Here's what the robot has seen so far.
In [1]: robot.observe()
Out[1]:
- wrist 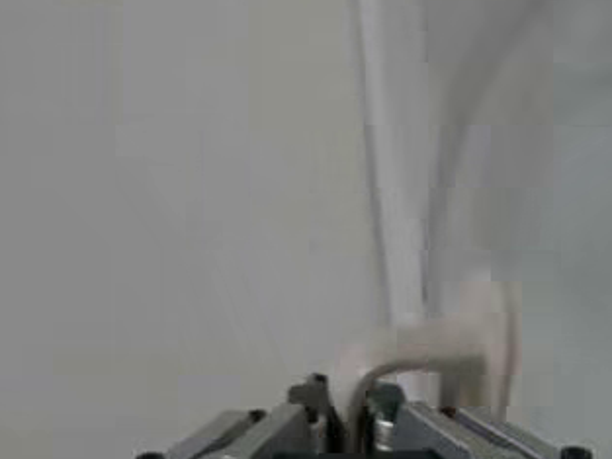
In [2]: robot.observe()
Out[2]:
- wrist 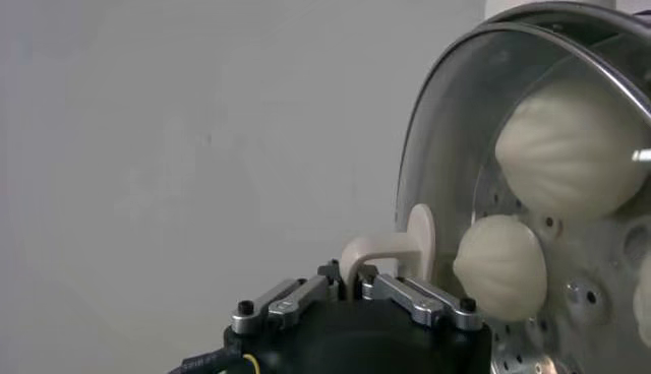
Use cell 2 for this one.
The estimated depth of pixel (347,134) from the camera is 51.2 centimeters.
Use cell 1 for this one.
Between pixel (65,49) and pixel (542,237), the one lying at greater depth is pixel (65,49).
